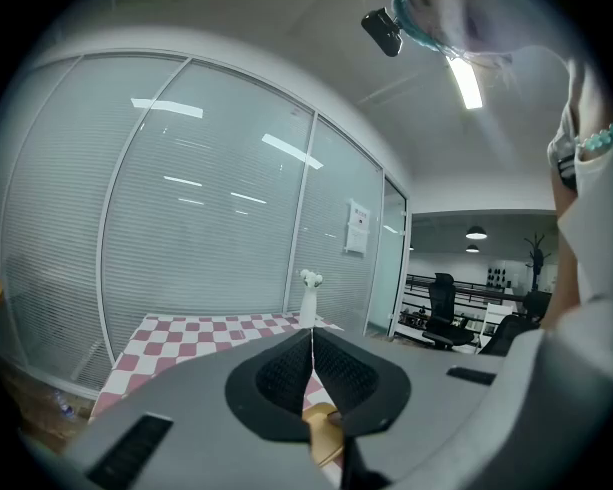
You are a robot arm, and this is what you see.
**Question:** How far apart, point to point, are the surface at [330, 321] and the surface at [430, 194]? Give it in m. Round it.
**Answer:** Roughly 2.6 metres.

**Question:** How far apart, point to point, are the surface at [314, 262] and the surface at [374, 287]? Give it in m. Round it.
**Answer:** Roughly 0.9 metres.

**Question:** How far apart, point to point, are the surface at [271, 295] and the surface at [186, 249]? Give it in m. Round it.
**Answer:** Roughly 0.6 metres.

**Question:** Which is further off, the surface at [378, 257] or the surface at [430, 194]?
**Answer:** The surface at [430, 194].

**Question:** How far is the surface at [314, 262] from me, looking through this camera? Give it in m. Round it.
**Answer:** Roughly 1.1 metres.

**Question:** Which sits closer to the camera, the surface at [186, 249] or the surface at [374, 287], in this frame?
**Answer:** The surface at [186, 249].

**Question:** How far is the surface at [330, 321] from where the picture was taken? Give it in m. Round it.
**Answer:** Roughly 1.2 metres.

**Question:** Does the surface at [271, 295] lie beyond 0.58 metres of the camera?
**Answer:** Yes.

